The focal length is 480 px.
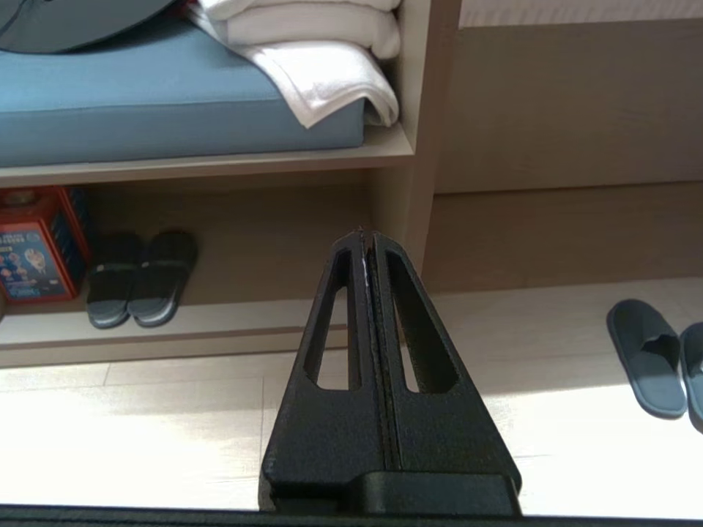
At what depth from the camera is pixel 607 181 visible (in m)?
1.397

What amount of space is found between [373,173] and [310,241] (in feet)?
0.692

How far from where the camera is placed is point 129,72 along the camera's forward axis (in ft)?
2.248

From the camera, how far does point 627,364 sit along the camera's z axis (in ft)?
3.093

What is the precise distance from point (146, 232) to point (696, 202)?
146.0cm

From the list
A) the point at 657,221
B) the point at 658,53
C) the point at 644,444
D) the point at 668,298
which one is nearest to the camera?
the point at 644,444

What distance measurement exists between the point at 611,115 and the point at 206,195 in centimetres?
107.7

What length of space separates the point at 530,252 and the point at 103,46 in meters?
1.004

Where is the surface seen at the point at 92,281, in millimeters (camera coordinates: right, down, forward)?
(-529, 36, 940)

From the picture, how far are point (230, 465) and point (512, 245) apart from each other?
32.90 inches

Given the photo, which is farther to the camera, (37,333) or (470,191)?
(470,191)

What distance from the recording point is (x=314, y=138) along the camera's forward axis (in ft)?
2.262

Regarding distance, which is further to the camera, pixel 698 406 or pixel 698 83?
pixel 698 83

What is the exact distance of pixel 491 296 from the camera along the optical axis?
1.081 m

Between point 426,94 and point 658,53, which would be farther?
point 658,53

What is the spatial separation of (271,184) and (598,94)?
0.861 meters

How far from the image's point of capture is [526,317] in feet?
3.396

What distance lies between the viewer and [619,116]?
4.184 ft

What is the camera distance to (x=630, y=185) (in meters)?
1.411

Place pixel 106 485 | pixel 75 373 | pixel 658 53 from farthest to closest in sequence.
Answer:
pixel 658 53, pixel 75 373, pixel 106 485

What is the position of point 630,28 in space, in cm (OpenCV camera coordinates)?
(63.4, -53.6, 111.7)

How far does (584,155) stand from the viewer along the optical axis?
133.9 cm

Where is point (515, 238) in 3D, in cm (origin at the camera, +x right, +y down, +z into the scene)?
(41.3, -6.3, 123.0)
